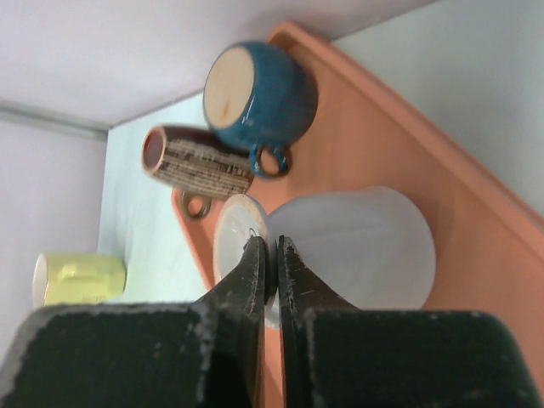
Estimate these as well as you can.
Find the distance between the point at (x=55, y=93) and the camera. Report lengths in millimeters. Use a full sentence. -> Seen from the camera, the point at (x=55, y=93) lies at a depth of 497 mm.
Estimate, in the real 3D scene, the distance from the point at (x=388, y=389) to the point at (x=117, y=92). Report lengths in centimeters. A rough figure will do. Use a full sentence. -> The vector from the point at (x=388, y=389) to the point at (x=117, y=92) has a length of 54 cm.
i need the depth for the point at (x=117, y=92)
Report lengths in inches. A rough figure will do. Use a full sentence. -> Along the camera's viewing axis, the point at (x=117, y=92) is 19 in out.
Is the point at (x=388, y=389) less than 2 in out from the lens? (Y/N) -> Y.
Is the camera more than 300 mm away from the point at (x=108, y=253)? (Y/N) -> Y.
